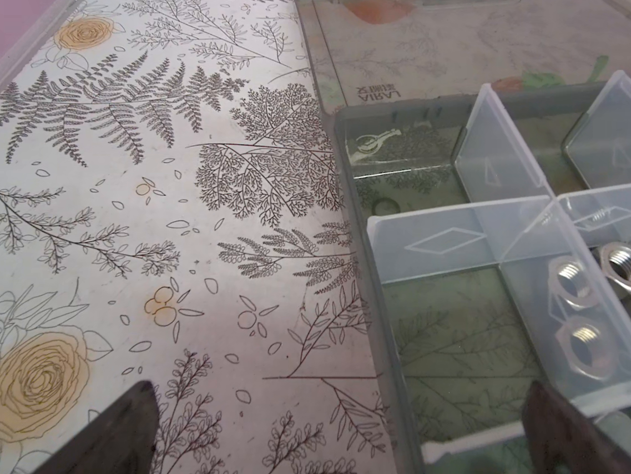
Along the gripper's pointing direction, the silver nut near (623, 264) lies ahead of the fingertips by 8 cm.
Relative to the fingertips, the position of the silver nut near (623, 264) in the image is higher.
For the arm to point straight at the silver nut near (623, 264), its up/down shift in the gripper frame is 2 cm down.
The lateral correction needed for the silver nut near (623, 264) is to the right.
